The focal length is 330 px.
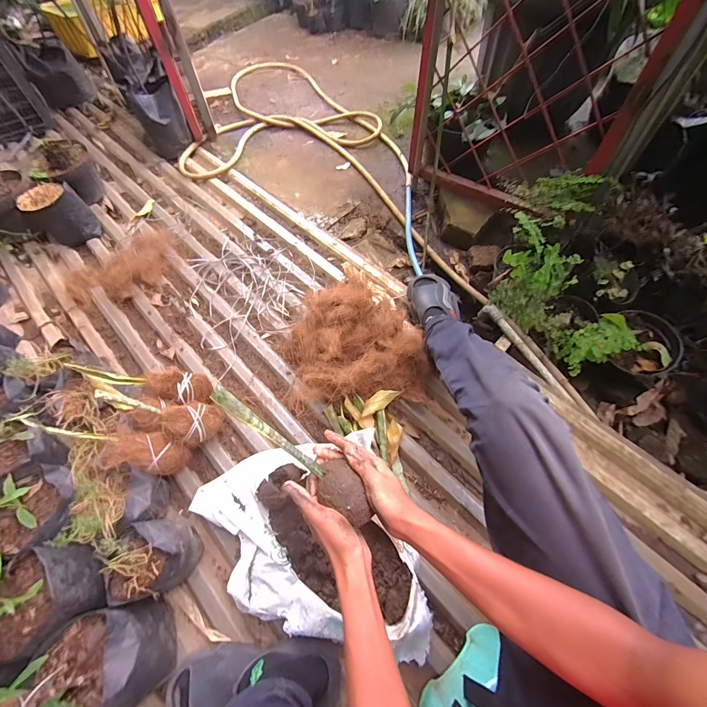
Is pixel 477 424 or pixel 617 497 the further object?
pixel 617 497

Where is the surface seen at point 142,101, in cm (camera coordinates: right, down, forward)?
(-78.5, -93.9, 123.7)

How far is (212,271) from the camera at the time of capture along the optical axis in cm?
106.3

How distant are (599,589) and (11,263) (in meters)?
1.68

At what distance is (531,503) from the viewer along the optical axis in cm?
39.7

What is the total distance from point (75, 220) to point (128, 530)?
103.0cm

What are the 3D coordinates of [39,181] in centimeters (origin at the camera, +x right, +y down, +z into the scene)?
(-97.6, -53.3, 103.3)

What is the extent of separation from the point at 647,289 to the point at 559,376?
364mm

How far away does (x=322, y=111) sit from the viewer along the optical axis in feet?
5.20

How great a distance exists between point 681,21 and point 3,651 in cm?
164.2

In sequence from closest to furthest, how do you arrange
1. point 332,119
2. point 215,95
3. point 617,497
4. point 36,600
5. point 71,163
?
point 36,600, point 617,497, point 71,163, point 332,119, point 215,95

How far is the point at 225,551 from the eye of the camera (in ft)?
2.25

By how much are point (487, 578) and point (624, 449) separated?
22.45 inches

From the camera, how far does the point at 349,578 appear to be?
373mm

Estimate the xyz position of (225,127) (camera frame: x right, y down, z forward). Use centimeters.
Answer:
(-57.6, -101.6, 149.6)

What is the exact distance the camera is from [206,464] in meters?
0.78

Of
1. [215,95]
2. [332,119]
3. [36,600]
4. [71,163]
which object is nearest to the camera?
[36,600]

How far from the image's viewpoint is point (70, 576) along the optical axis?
0.56 m

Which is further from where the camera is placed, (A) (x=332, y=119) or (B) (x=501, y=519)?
(A) (x=332, y=119)

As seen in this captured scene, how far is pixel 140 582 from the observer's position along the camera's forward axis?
1.877 feet

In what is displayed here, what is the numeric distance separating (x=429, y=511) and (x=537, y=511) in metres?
0.36

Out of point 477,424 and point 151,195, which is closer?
point 477,424

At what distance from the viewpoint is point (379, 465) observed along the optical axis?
44.0 centimetres
